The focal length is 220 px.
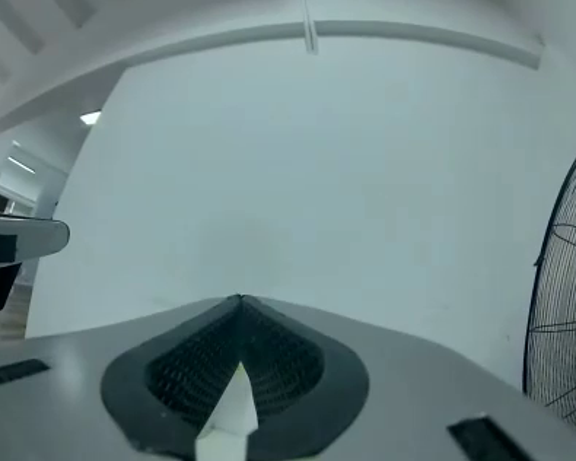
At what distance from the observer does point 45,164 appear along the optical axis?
7.265 feet

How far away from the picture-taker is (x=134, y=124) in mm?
704

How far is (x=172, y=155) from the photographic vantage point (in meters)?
0.64

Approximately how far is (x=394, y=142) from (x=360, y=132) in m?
0.10

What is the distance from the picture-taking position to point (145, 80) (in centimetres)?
78.3

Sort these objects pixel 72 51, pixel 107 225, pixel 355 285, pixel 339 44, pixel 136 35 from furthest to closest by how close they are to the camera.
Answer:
pixel 72 51
pixel 136 35
pixel 339 44
pixel 107 225
pixel 355 285

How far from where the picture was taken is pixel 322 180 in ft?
1.94

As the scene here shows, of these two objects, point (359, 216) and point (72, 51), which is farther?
point (72, 51)

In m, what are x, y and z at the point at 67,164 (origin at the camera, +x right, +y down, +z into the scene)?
(-3.633, -0.967, 2.449)

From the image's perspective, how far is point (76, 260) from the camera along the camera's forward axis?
22.08 inches

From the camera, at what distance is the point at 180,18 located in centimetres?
87.2

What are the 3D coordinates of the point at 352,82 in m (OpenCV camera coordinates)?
(0.250, -0.511, 0.680)

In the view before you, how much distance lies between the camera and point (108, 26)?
102.9 cm

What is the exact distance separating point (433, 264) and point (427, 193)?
0.615ft

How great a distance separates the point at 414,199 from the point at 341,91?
0.43 meters

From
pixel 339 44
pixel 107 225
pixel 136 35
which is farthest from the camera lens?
pixel 136 35

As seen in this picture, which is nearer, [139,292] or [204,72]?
[139,292]

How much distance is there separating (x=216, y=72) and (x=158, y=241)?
0.73 m

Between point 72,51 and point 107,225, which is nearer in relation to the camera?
point 107,225

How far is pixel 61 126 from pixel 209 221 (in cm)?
376.9

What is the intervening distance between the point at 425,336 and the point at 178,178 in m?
0.79

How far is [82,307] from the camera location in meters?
0.52

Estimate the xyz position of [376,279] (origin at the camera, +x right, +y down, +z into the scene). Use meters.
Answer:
(0.208, 0.116, 0.521)
